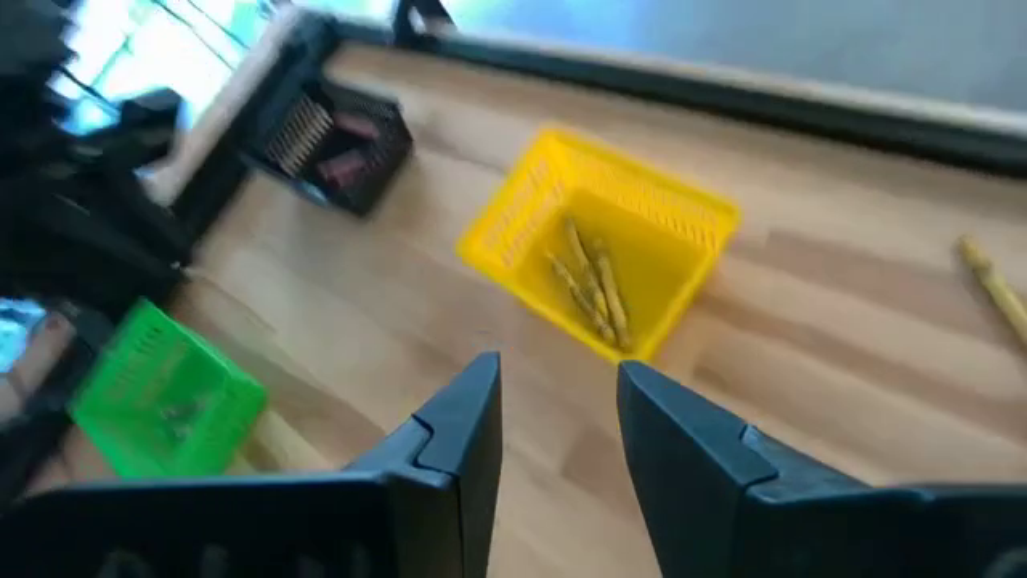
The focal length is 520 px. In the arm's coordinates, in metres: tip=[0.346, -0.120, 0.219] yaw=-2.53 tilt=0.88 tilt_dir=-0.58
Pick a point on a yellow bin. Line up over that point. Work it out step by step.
Yellow bin: at (602, 256)
Where the gripper would land: (703, 476)
Error right in the picture ≈ -0.046 m
Error up in the picture ≈ 0.147 m
Picture right, in the arm's axes = (cos(yaw), sin(yaw)) = (cos(-2.53), sin(-2.53)) = (-0.819, -0.574)
Picture up, in the arm's axes = (-sin(yaw), cos(yaw)) = (0.574, -0.819)
Move = error right × picture right + error up × picture up = -0.046 × (-0.819, -0.574) + 0.147 × (0.574, -0.819) = (0.122, -0.094) m
New position = tip + move = (0.346, -0.120) + (0.122, -0.094) = (0.468, -0.214) m
Length of the move = √(0.122² + (-0.094)²) = 0.154 m
Lined up before moving (within 0.02 m)? 0.154 ≥ 0.02, so no
